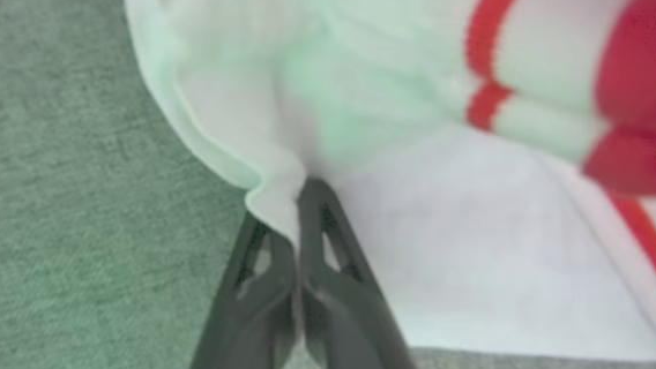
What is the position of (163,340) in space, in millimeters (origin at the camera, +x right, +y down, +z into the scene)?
(-29, 27, 103)

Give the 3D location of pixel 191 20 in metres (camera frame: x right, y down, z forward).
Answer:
(-0.019, -0.023, 0.077)

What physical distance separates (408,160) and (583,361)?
5.7cm

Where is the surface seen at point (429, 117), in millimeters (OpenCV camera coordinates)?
(15, -10, 87)

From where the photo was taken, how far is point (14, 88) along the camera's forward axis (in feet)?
0.272

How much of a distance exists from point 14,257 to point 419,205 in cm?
6.8

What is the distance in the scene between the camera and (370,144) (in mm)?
90

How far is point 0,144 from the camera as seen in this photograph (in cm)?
8.6

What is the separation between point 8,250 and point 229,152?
0.137 ft

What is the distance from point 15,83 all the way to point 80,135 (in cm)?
1.2

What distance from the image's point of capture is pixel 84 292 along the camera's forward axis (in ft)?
0.321

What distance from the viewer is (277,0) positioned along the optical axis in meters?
0.078

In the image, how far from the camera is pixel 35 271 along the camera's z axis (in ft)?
0.313

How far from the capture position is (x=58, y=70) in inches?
3.25

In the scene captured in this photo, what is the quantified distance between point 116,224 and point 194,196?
1.4 cm

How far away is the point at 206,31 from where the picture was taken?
7.8cm

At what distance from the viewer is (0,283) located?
9.6 cm

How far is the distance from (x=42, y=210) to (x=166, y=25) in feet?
0.126
